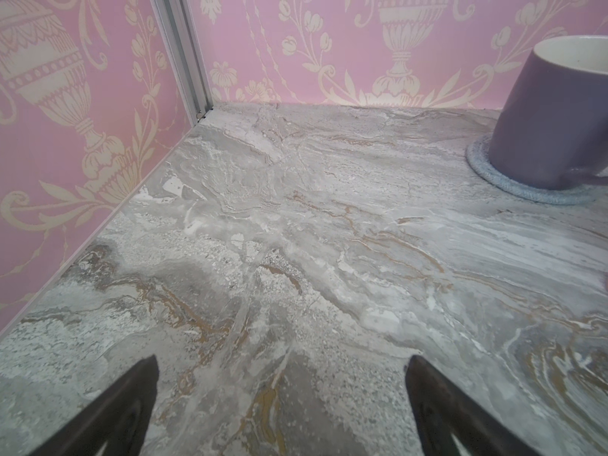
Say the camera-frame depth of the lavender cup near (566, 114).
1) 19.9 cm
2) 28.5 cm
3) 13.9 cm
1
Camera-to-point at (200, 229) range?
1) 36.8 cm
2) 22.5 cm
2
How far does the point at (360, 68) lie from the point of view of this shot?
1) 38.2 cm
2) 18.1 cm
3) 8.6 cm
1
